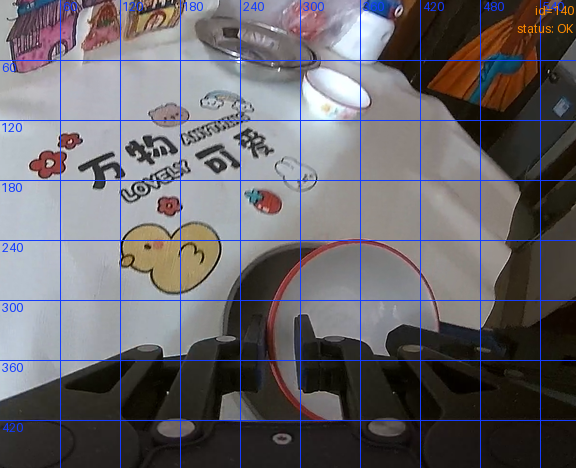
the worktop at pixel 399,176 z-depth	40.1 centimeters
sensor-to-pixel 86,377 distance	7.0 centimeters
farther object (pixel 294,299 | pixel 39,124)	pixel 39,124
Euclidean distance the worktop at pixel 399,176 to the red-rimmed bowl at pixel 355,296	26.1 centimeters
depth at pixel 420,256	33.3 centimeters
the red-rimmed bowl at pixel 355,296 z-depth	17.9 centimeters
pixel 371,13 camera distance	50.1 centimeters
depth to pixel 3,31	20.7 centimeters
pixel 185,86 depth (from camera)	35.2 centimeters
